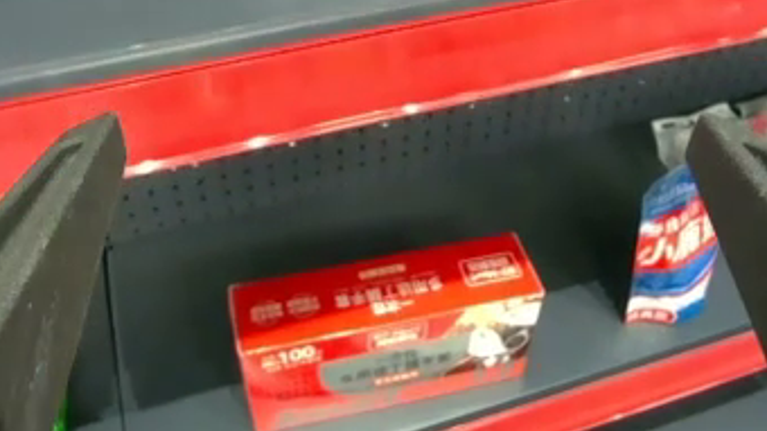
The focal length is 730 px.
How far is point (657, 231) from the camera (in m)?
0.612
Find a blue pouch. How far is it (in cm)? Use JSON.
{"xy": [673, 242], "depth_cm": 62.7}
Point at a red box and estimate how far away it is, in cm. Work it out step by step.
Position in the image: (386, 330)
Edge pixels: (239, 361), (544, 296)
Apparent span = √((544 - 239)² + (361 - 296)²) = 312 px
Real span ≈ 23.9 cm
Depth = focal length × real span / apparent span = 730 × 23.9 / 312 = 55.9 cm
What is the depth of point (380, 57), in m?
0.316
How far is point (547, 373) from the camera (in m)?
0.658
